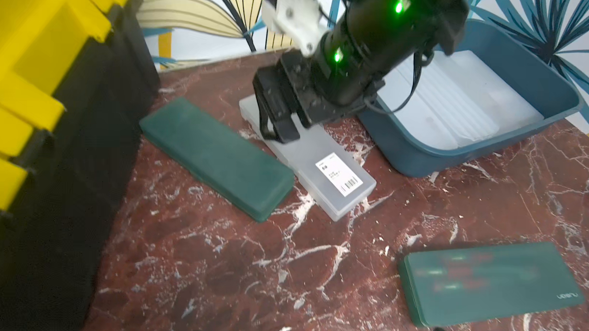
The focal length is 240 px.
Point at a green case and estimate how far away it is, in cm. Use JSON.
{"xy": [221, 159], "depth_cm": 29.2}
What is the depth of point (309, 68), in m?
0.231
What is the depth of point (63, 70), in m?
0.180
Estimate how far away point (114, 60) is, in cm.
25.4
